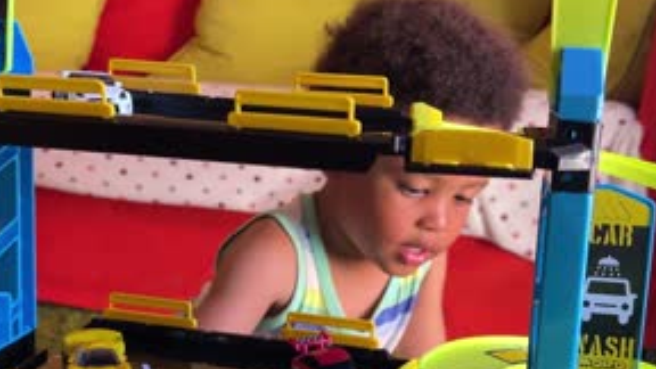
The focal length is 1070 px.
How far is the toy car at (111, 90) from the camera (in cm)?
65.7
